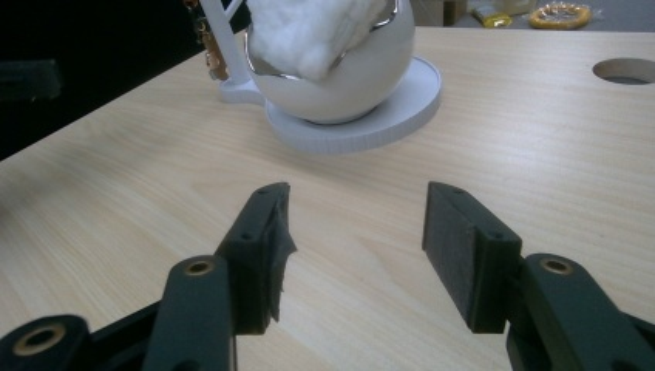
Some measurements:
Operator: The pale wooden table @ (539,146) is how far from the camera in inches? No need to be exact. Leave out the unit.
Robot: 9
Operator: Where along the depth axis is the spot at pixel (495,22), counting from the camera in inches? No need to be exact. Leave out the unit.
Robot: 74
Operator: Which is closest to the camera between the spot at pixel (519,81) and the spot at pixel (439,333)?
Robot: spot at pixel (439,333)
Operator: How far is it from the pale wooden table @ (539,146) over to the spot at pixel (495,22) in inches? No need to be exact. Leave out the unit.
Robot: 81
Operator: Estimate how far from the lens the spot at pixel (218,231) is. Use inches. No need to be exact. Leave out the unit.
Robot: 9
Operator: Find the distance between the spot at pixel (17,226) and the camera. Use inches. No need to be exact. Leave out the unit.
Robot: 12
